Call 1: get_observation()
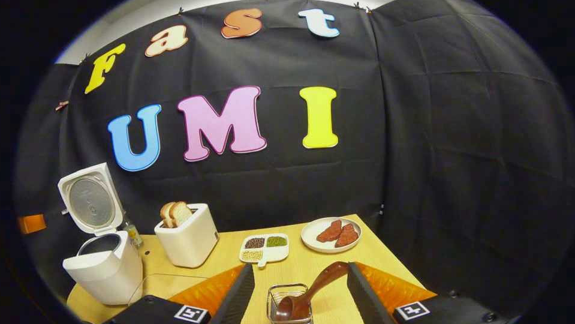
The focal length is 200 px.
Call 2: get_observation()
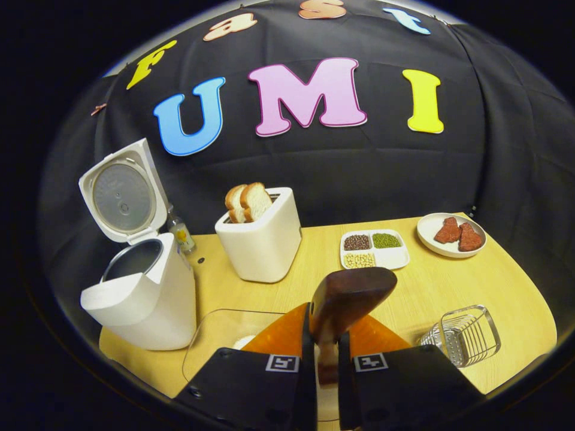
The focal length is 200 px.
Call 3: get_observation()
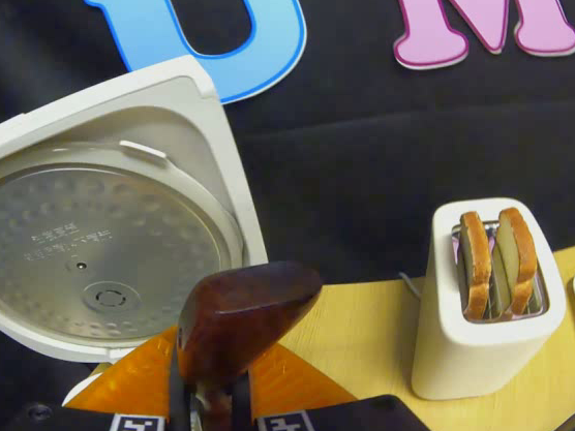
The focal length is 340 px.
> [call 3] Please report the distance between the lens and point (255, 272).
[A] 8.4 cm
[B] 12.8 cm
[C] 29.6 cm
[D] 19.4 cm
A
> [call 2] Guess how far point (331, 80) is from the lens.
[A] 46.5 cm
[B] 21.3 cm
A
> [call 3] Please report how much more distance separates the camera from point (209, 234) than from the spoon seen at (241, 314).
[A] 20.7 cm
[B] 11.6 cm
B
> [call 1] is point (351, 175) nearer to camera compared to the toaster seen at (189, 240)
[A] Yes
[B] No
B
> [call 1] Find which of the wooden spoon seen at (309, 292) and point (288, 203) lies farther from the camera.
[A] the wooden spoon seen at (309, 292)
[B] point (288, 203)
B
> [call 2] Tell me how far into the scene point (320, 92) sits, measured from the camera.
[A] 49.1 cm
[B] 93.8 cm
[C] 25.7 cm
A
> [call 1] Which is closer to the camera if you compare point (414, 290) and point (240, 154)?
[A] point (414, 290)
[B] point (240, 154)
A
